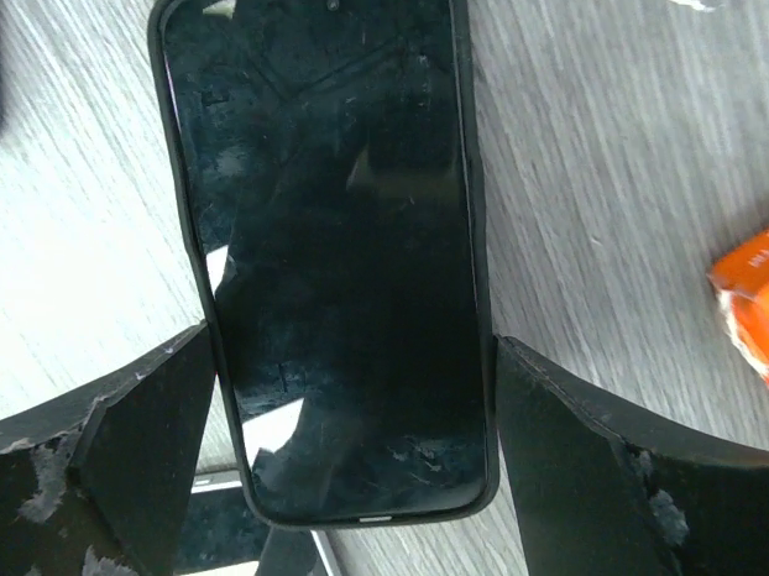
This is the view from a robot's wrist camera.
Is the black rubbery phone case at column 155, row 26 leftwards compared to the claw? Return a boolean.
True

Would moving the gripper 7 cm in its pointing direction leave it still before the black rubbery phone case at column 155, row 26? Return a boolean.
False

